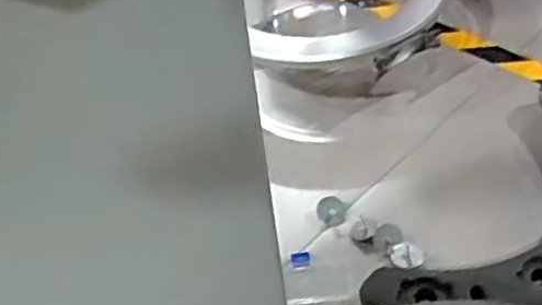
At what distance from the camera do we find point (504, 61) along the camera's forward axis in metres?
1.28

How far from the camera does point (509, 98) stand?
1.20 metres

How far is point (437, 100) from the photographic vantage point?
1.24m

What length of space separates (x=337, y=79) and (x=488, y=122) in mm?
263

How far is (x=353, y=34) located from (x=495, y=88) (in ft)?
0.83

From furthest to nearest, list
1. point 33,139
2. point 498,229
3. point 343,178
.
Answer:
point 343,178, point 498,229, point 33,139

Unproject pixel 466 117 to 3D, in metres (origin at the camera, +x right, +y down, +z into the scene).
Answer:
(0.305, -0.054, 1.196)

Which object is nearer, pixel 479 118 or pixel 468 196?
pixel 468 196

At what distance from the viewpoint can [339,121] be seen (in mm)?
1232

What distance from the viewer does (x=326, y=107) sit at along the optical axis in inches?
49.55

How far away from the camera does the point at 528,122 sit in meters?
1.16

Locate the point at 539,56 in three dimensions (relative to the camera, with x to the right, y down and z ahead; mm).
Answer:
(446, -159, 1285)

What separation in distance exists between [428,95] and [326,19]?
33.1cm

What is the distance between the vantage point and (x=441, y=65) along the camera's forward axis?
4.251 feet

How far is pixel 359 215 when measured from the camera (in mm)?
1076

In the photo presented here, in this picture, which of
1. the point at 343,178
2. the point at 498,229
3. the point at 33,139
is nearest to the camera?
the point at 33,139

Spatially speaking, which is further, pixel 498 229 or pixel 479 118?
pixel 479 118

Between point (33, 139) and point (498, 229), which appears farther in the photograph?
point (498, 229)

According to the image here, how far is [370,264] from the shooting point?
40.66 inches

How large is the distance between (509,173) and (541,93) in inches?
6.08

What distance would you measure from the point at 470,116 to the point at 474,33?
215 millimetres

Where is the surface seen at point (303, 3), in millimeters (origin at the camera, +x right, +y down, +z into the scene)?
(63, -282, 1470)

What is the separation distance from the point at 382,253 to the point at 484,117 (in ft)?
1.01
